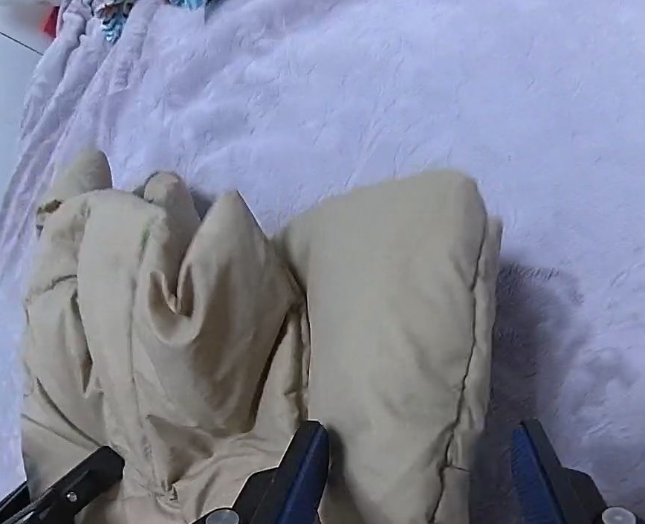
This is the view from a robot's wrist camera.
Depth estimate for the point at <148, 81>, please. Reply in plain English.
The point at <148, 81> has a depth from the camera of 47.0 centimetres.
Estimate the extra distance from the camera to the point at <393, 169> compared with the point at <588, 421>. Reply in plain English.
How much farther the point at <393, 169> is than the point at <588, 421> from the camera: 9.0 centimetres.
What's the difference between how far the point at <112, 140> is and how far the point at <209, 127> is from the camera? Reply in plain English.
Subtracting the depth of the point at <209, 127> from that of the point at <112, 140> gives 12.7 centimetres.
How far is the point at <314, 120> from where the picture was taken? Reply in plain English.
The range from the camera to the point at <314, 120> is 30.5 centimetres.
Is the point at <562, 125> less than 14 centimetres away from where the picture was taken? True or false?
false
